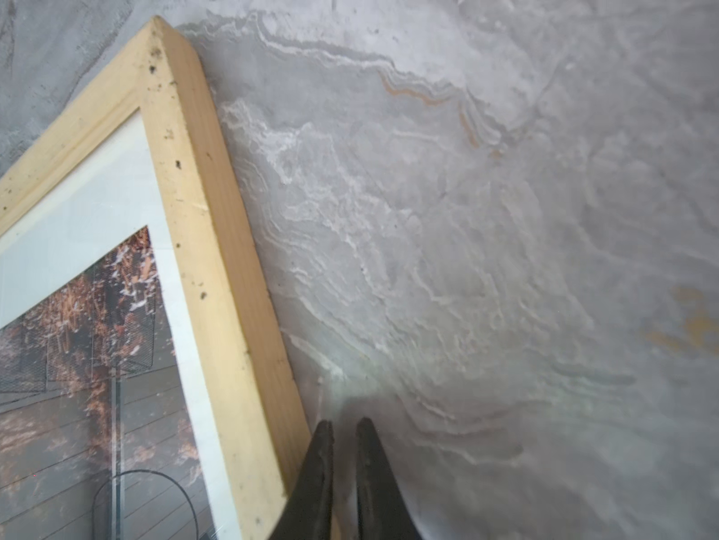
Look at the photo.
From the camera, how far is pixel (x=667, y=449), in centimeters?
About 7.5 centimeters.
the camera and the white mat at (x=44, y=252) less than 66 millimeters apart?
No.
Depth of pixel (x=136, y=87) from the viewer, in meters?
About 0.114 meters.
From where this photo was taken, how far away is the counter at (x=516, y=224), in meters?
About 0.087 meters.
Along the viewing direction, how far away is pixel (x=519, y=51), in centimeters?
About 8.8 centimeters.
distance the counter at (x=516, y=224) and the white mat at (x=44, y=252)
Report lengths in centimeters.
About 22.6 centimeters.
